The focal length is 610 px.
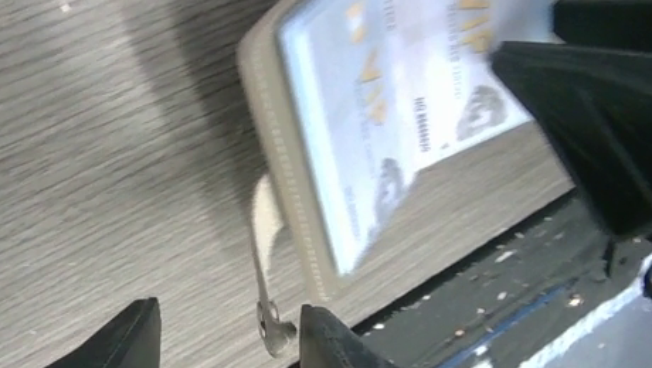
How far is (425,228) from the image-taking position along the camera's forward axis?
295mm

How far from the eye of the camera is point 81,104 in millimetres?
171

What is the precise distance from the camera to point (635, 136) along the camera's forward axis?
21.0 centimetres

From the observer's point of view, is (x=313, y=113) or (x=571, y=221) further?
(x=571, y=221)

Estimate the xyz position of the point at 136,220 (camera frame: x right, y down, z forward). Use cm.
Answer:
(-6.3, 1.2, 19.6)

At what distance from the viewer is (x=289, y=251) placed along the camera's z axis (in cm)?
24.5

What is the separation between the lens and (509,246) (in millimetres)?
346

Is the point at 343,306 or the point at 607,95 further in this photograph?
the point at 343,306

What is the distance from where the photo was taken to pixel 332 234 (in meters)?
0.21

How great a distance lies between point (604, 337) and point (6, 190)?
43.6cm

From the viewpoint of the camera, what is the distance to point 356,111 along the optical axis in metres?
0.20

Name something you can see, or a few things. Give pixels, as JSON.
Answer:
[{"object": "metal snap", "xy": [278, 327]}]

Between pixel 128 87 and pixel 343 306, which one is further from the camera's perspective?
pixel 343 306

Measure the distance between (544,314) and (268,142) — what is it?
0.912 ft

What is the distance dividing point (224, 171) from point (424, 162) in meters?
0.08

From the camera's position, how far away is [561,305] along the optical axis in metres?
0.40

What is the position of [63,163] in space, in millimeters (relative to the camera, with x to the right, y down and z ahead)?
(-78, -6, 173)

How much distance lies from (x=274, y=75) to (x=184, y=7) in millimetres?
35
